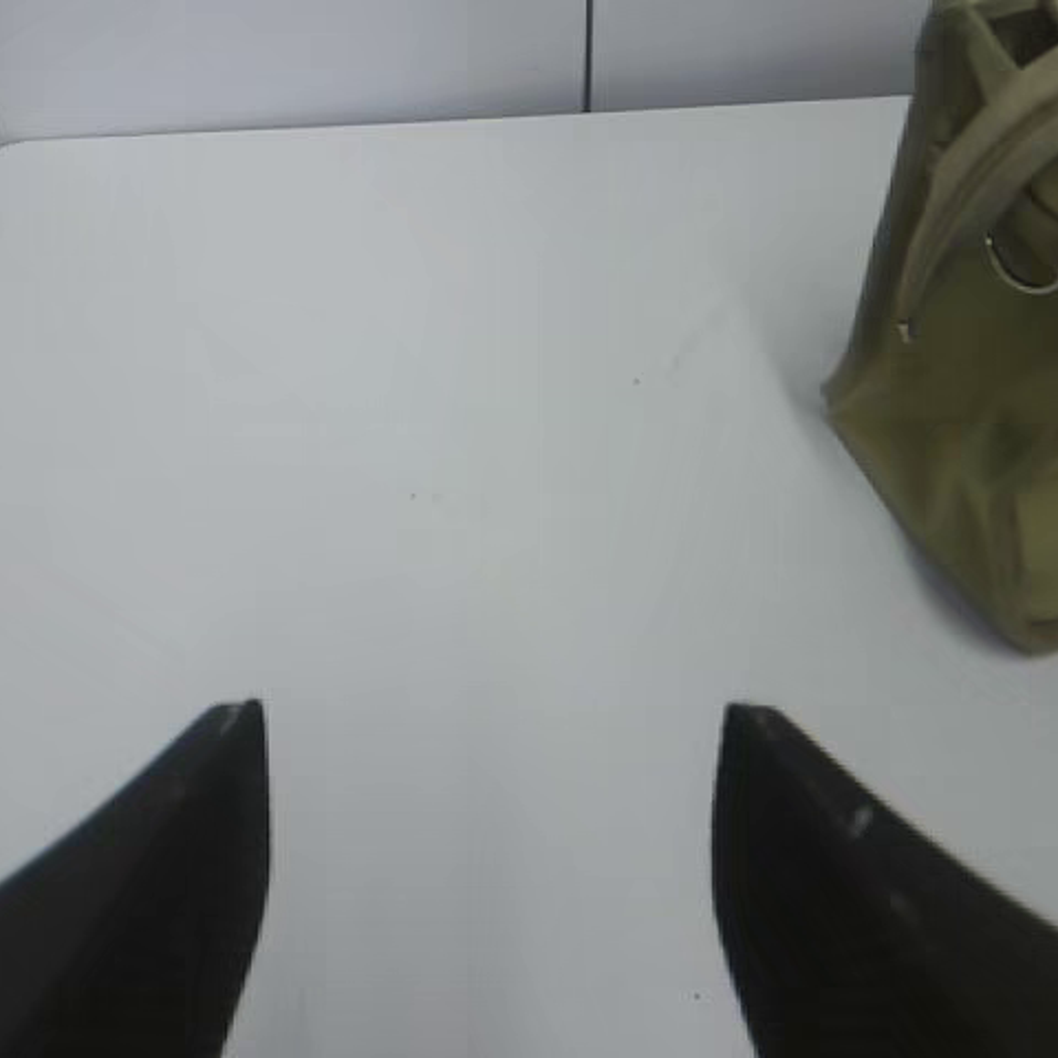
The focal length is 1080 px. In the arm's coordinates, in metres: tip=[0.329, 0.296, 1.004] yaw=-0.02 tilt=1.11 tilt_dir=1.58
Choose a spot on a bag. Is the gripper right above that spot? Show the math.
Bag: at (999, 391)
Where the gripper would land: below the picture
Gap right in the picture ≈ 0.179 m
Gap up in the picture ≈ 0.243 m
Picture right, in the arm's axes = (cos(yaw), sin(yaw)) = (cos(-0.02), sin(-0.02)) = (1.000, -0.020)
Picture up, in the arm's axes = (-sin(yaw), cos(yaw)) = (0.020, 1.000)
Move = gap right × picture right + gap up × picture up = 0.179 × (1.000, -0.020) + 0.243 × (0.020, 1.000) = (0.184, 0.239) m
Goal = tip + move = (0.329, 0.296) + (0.184, 0.239) = (0.513, 0.535) m
Distance to move = √(0.184² + 0.239²) = 0.302 m
Lined up (within 0.02 m)? 0.302 ≥ 0.02, so no
